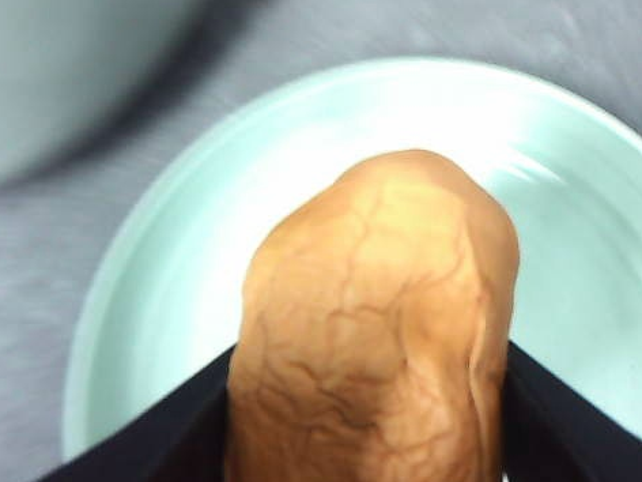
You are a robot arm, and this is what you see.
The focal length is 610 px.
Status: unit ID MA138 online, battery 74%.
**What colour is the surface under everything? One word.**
Grey

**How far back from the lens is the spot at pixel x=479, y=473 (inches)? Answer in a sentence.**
The camera is separated from the spot at pixel x=479, y=473 by 3.6in.

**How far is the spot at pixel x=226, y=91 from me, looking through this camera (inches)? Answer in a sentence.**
The spot at pixel x=226, y=91 appears at a camera distance of 9.7in.

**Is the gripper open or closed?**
The gripper is closed around the wrinkled orange-brown object.

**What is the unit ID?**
MA138

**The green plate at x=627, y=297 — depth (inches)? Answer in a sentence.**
The green plate at x=627, y=297 is at a depth of 7.0in.

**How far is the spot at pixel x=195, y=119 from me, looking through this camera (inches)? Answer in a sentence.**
Measured from the camera, the spot at pixel x=195, y=119 is 9.8in away.

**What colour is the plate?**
The plate is pale mint green.

